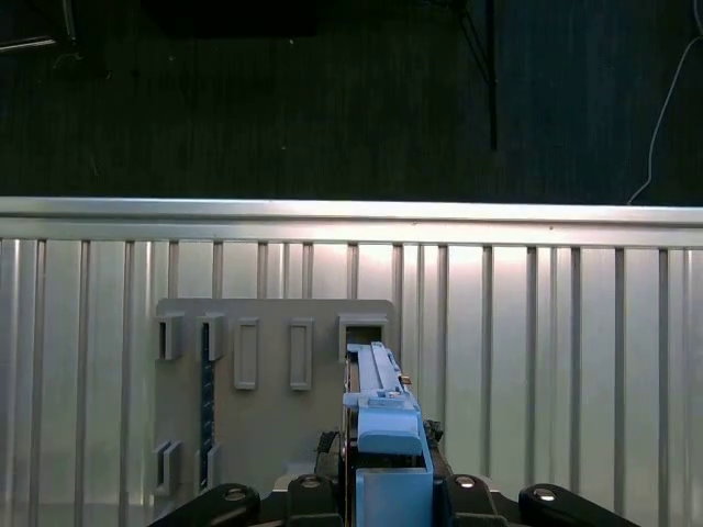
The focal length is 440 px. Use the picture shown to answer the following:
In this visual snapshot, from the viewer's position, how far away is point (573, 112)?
122.0cm

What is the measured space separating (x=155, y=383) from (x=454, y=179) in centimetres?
100.4

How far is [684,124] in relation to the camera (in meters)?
1.228

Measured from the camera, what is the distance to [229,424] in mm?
370

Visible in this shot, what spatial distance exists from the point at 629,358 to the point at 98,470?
1.581 feet

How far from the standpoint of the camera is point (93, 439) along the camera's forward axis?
38.0cm

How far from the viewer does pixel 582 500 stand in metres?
0.102

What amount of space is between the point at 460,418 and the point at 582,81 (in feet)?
3.975

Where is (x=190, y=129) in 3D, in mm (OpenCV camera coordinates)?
(-445, -386, 1196)

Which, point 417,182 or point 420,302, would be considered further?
point 417,182

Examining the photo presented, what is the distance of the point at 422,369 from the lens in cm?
38.2

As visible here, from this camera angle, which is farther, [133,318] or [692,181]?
[692,181]

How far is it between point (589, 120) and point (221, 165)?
41.03 inches

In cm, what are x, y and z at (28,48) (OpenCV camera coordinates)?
(-78.2, -53.1, 104.0)

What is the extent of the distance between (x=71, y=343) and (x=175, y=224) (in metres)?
0.139

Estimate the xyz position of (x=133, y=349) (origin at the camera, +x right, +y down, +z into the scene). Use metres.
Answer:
(-0.192, 0.072, 0.381)

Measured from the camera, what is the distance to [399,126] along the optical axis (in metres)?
1.201

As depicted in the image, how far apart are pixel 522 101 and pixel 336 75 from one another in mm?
527

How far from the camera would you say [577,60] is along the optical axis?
122.6 cm

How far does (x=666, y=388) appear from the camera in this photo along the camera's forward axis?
383 millimetres

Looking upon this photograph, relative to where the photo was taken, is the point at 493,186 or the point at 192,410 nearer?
the point at 192,410
